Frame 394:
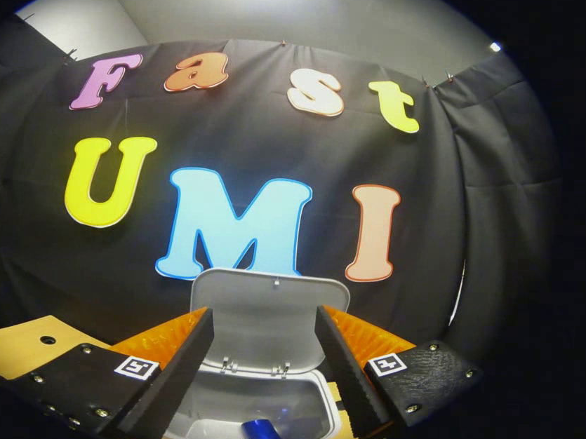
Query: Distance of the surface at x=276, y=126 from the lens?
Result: The range from the camera to the surface at x=276, y=126 is 54.5cm.
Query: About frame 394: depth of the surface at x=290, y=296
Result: The scene depth at the surface at x=290, y=296 is 24.1cm.
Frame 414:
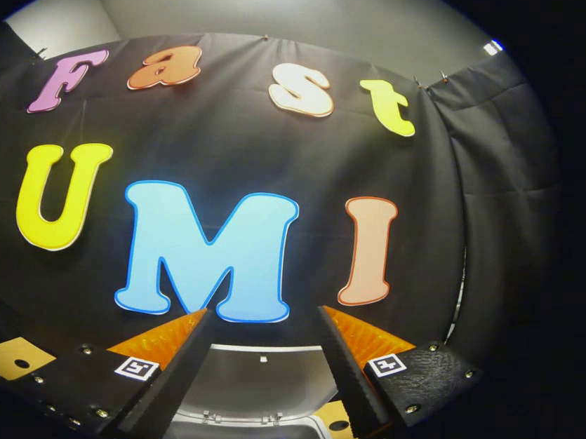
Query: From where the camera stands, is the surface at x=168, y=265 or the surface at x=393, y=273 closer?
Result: Of the surface at x=168, y=265 and the surface at x=393, y=273, the shallower in depth is the surface at x=168, y=265.
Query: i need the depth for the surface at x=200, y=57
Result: The surface at x=200, y=57 appears at a camera distance of 43.0cm.
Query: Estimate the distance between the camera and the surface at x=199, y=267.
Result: The distance between the lens and the surface at x=199, y=267 is 36.9cm.
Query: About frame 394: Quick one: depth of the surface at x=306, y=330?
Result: The distance from the camera to the surface at x=306, y=330 is 25.2cm.
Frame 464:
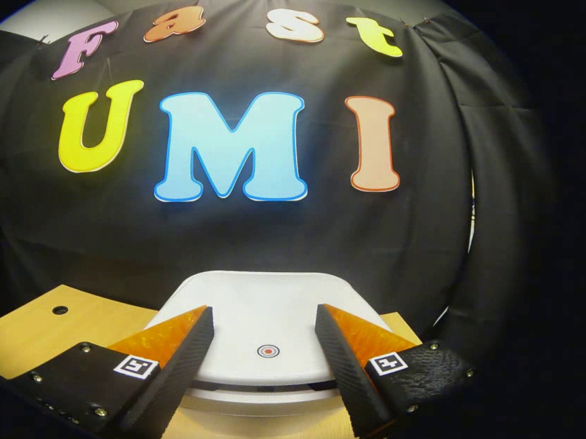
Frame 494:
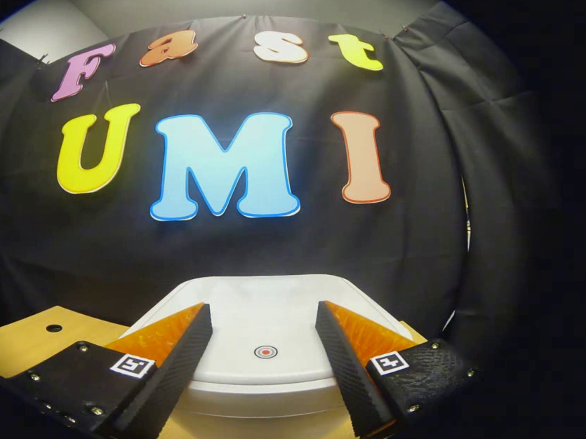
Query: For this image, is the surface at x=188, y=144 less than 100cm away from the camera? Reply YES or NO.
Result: YES.
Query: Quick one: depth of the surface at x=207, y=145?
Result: The photo places the surface at x=207, y=145 at a depth of 47.2cm.
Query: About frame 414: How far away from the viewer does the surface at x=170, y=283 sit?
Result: Relative to the camera, the surface at x=170, y=283 sits at a depth of 35.0cm.
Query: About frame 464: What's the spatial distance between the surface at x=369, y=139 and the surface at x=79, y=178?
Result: The surface at x=369, y=139 and the surface at x=79, y=178 are 79.1cm apart.
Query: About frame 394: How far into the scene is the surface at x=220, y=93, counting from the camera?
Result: From the lens, the surface at x=220, y=93 is about 52.5cm away.
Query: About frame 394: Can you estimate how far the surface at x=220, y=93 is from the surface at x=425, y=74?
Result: A string stretched from the surface at x=425, y=74 to the surface at x=220, y=93 would measure 95.9cm.
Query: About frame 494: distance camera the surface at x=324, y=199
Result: The depth of the surface at x=324, y=199 is 53.9cm.
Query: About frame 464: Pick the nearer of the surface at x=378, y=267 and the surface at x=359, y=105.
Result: In the depth comparison of the surface at x=378, y=267 and the surface at x=359, y=105, the closer one is the surface at x=359, y=105.
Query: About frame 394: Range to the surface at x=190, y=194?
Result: From where the picture was taken, the surface at x=190, y=194 is about 47.9cm away.
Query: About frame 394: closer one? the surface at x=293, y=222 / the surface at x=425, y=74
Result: For the surface at x=293, y=222 versus the surface at x=425, y=74, closer to the camera is the surface at x=293, y=222.
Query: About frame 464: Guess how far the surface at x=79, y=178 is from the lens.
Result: The surface at x=79, y=178 is at a depth of 38.3cm.
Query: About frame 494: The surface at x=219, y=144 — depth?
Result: By my estimate, the surface at x=219, y=144 is 48.0cm from the camera.
